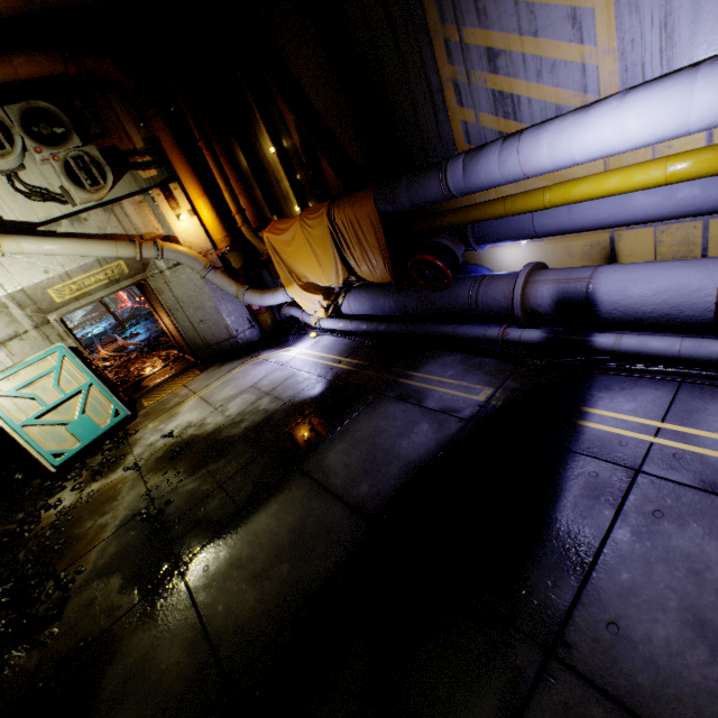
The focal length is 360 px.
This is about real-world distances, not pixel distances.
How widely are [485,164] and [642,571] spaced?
3970mm

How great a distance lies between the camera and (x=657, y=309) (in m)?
3.57

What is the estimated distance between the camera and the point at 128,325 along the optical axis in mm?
21156

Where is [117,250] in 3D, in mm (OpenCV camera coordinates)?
(-4948, -2216, 7348)

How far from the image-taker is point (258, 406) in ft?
20.1

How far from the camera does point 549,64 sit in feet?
13.6

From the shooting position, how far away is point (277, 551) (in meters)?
3.35

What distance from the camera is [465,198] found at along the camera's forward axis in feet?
18.9

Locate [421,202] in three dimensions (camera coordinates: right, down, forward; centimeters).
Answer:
(87, -218, 499)

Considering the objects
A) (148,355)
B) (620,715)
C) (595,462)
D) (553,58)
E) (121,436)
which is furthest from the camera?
(148,355)

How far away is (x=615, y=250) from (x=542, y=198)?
1.56 meters

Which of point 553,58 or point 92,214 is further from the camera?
point 92,214

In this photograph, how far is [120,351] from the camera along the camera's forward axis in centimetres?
1487

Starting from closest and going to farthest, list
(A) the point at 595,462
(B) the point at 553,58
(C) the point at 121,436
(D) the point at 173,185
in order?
(A) the point at 595,462 → (B) the point at 553,58 → (C) the point at 121,436 → (D) the point at 173,185

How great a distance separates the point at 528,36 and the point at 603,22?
0.76m

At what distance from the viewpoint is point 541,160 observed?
3645mm

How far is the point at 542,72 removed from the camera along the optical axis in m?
4.21

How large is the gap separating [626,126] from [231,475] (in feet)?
18.1

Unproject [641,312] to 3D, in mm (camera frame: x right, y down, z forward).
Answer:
(2900, -478, 3689)

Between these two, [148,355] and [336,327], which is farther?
[148,355]

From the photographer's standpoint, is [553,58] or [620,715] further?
[553,58]

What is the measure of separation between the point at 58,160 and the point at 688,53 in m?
9.32

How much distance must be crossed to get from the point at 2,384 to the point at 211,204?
5345 millimetres
